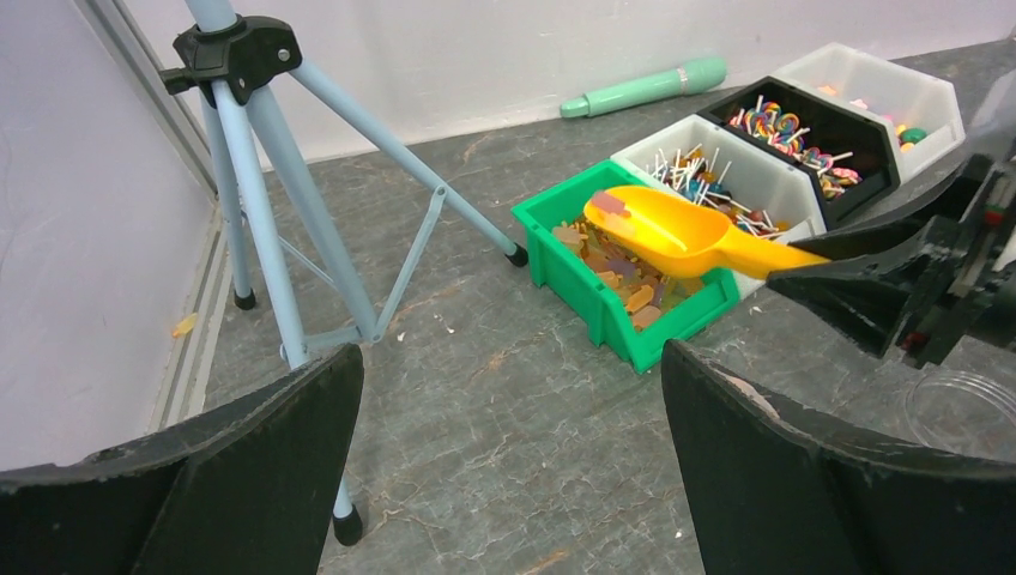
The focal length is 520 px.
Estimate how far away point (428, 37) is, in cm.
63.4
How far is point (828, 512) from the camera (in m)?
0.070
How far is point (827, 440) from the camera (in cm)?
7.8
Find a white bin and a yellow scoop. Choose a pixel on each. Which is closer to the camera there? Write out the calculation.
White bin: pixel (905, 95), depth ≈ 58.4 cm
Yellow scoop: pixel (678, 234), depth ≈ 39.5 cm
Depths: 39.5 < 58.4
Closer: yellow scoop
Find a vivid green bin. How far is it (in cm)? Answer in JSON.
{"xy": [558, 270], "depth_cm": 46.7}
